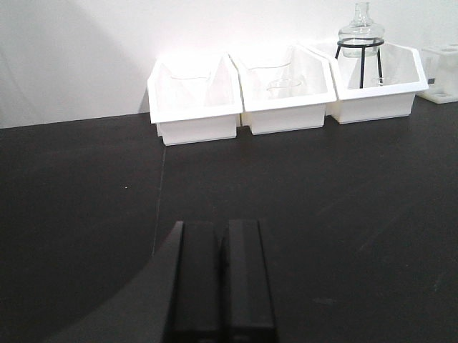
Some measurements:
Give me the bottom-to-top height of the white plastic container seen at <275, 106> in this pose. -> In this pose, the height of the white plastic container seen at <275, 106> is 110 mm.
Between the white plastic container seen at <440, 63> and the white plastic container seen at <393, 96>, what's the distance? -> Measured point to point, the white plastic container seen at <440, 63> and the white plastic container seen at <393, 96> are 181 mm apart.
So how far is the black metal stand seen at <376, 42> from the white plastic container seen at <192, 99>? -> As the crow flies, the black metal stand seen at <376, 42> to the white plastic container seen at <192, 99> is 369 mm.
